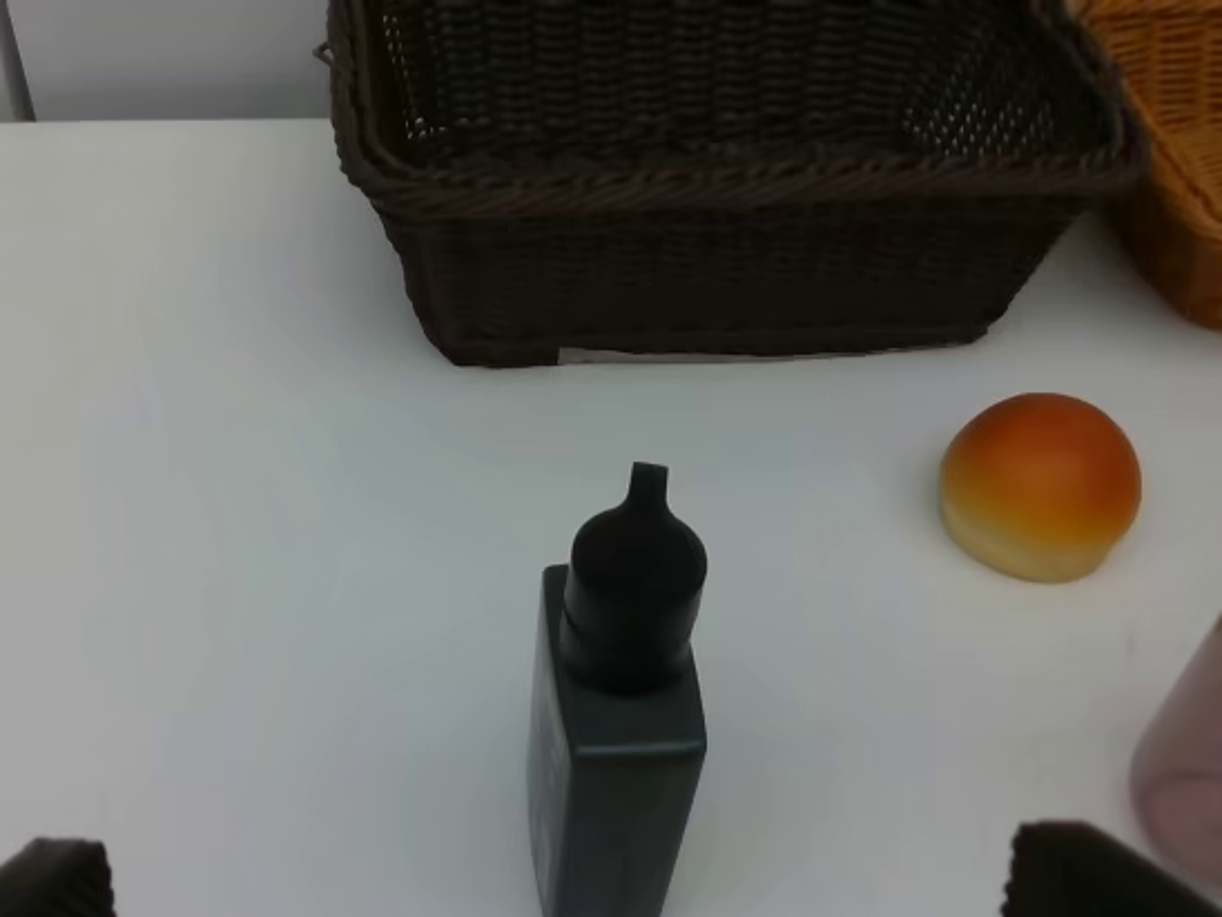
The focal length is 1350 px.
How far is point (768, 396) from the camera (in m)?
0.533
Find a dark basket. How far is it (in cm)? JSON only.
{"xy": [732, 268], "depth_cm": 49.3}
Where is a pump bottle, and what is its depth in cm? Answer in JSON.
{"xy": [621, 739], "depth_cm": 29.3}
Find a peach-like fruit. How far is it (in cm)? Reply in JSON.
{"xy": [1042, 483], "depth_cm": 45.7}
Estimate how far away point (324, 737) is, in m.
0.424
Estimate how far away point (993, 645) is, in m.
0.461
